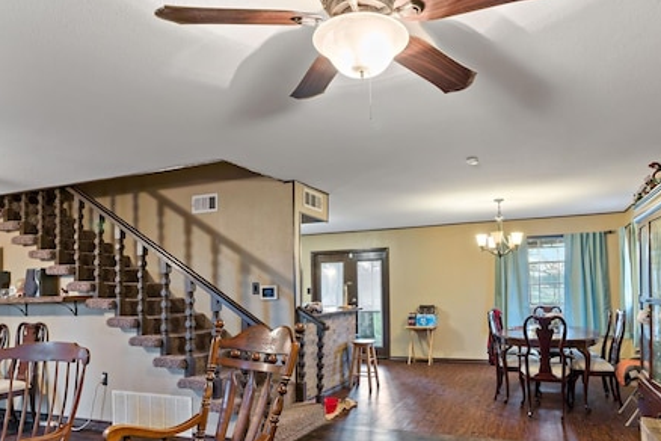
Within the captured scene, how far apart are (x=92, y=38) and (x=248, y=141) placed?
1.43 metres

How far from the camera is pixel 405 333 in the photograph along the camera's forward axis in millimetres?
7890

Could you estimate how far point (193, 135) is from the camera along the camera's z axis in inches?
131

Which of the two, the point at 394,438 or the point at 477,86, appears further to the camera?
the point at 394,438

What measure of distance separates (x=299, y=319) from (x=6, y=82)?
3024 mm

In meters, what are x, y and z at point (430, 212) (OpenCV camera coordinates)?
(1.46, -0.11, 6.57)

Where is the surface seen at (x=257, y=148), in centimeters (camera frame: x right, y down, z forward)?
(-55, -54, 364)

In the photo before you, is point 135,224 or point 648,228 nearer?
point 648,228

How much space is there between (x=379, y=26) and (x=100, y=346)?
442 cm

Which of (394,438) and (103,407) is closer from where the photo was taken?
(394,438)

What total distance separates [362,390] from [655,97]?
4.37 m

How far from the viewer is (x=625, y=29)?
191cm

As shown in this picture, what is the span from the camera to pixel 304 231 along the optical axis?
885 cm

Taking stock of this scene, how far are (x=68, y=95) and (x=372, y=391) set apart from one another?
4.33 metres

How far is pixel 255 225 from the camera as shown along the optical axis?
16.1 ft

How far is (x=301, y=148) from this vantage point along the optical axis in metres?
3.65

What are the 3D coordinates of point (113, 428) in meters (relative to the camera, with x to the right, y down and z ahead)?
(-0.86, 0.84, 1.86)

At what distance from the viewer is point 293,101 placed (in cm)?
276

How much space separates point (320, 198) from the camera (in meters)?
5.21

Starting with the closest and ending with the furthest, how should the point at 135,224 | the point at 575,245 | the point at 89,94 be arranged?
the point at 89,94, the point at 135,224, the point at 575,245

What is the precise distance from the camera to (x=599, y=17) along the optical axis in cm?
184

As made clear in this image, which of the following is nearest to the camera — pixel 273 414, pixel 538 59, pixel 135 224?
pixel 273 414

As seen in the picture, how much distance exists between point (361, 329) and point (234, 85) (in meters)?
6.44
